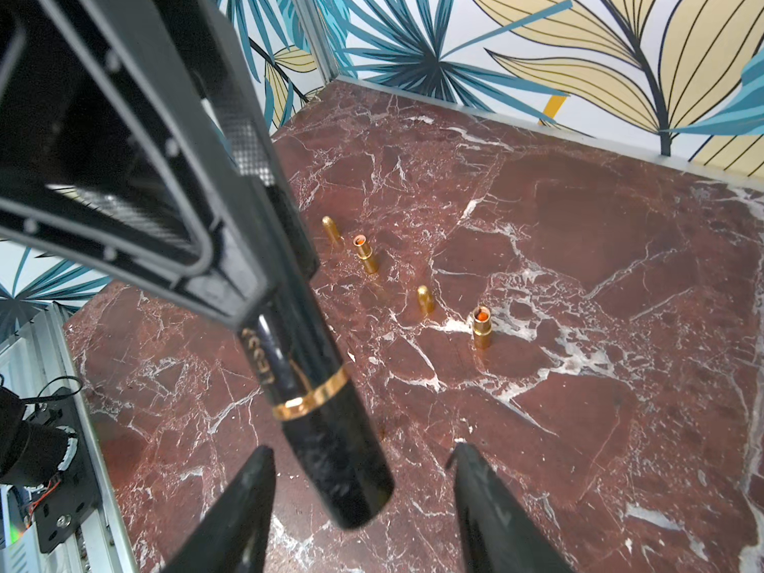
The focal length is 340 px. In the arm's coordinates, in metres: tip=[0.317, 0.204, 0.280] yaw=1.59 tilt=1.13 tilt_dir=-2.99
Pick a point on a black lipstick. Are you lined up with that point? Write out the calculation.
Black lipstick: pixel (304, 383)
Going straight down, the gripper lands at: (363, 462)
Offset right in the picture ≈ -0.005 m
Offset up in the picture ≈ 0.009 m
Picture right, in the arm's axes = (cos(yaw), sin(yaw)) = (cos(1.59), sin(1.59)) = (-0.019, 1.000)
Picture up, in the arm's axes = (-sin(yaw), cos(yaw)) = (-1.000, -0.019)
Move = offset right * picture right + offset up * picture up = -0.005 * (-0.019, 1.000) + 0.009 * (-1.000, -0.019) = (-0.009, -0.005) m
Goal = tip + move = (0.317, 0.204) + (-0.009, -0.005) = (0.308, 0.199) m
Length of the move = sqrt((-0.009)^2 + (-0.005)^2) = 0.010 m
Lined up (within 0.02 m)? 0.010 < 0.02, so yes
